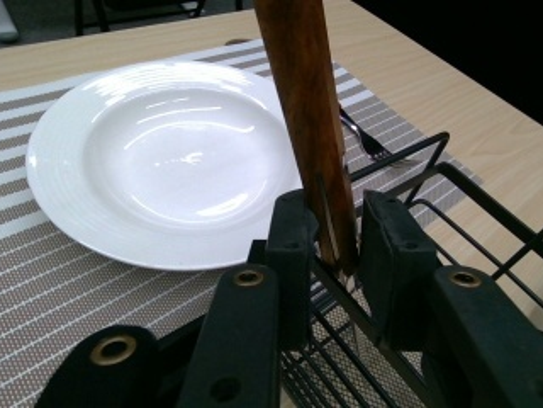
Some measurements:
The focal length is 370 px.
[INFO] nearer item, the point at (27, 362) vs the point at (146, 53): The point at (27, 362)
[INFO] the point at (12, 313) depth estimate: 218 mm
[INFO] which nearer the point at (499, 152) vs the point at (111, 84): The point at (111, 84)
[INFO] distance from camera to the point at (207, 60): 403 mm
